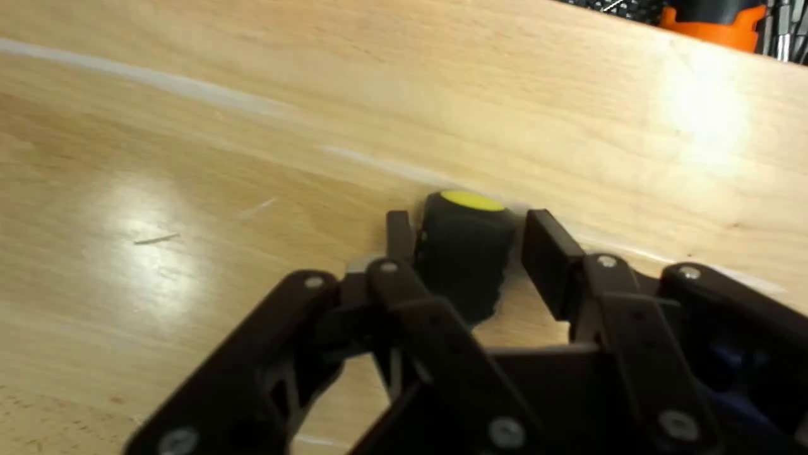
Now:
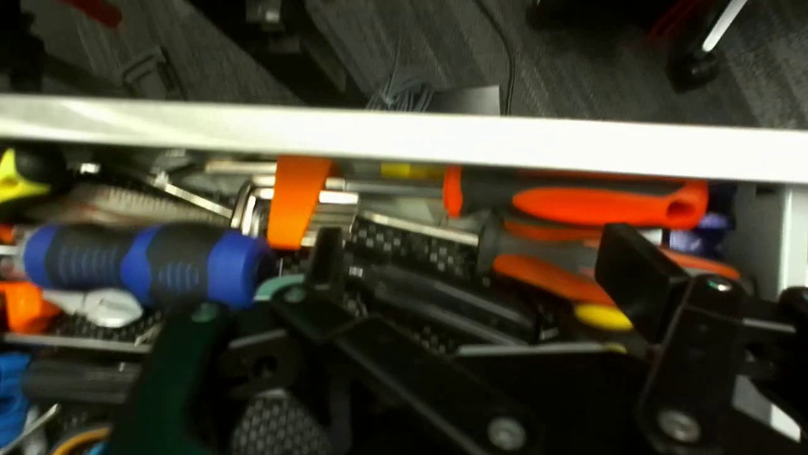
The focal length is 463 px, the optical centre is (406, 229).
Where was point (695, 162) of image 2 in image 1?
out of view
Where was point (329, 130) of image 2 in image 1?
out of view
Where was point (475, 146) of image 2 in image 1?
out of view
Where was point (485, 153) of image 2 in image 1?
out of view
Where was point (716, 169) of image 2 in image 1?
out of view
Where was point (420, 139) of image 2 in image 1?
out of view
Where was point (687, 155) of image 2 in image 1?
out of view
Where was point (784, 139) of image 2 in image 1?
out of view
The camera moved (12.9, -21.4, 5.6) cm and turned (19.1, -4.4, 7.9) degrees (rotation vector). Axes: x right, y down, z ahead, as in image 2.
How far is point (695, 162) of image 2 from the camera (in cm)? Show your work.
In image 1: out of view, so can't triangulate
Depth ≈ 21.2 cm
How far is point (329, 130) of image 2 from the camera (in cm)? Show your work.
In image 1: out of view, so can't triangulate
Depth ≈ 24.7 cm
